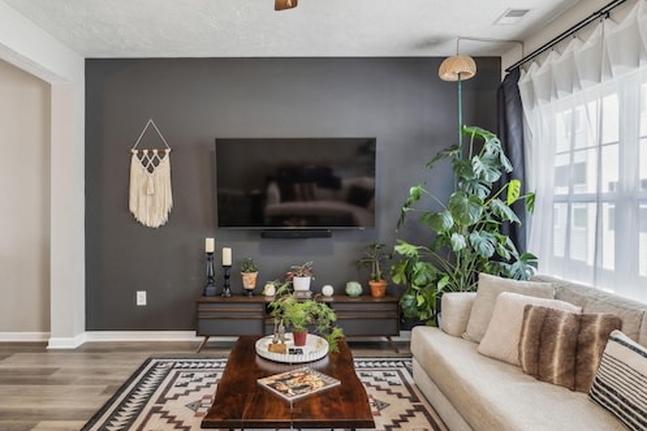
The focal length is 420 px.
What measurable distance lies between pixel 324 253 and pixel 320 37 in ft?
6.20

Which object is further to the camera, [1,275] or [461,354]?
[1,275]

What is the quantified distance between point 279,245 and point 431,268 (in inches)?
54.3

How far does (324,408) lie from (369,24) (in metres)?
2.74

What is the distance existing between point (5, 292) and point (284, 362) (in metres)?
3.21

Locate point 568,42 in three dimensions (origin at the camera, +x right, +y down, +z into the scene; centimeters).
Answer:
(170, -121, 308)

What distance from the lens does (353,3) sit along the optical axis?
2913 mm

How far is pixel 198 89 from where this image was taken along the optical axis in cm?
390

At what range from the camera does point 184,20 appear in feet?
10.1

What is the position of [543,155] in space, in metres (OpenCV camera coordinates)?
(1.67, -0.46, 3.36)

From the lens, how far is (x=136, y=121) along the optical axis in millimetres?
3872

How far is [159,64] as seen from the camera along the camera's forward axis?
387 centimetres

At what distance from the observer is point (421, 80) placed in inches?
159

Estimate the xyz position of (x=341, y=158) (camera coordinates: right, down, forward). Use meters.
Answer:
(0.15, -0.51, 3.79)

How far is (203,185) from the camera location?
12.8 ft

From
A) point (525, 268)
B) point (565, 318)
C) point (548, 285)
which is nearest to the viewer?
point (565, 318)

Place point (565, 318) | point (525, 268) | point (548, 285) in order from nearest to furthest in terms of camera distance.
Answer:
point (565, 318) → point (548, 285) → point (525, 268)

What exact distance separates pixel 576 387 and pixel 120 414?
2.44 m

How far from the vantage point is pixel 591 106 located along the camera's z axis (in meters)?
2.86

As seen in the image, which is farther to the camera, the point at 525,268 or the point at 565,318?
the point at 525,268

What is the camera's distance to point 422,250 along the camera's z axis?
13.2ft

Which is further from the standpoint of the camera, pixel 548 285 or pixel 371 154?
pixel 371 154

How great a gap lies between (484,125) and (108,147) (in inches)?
140
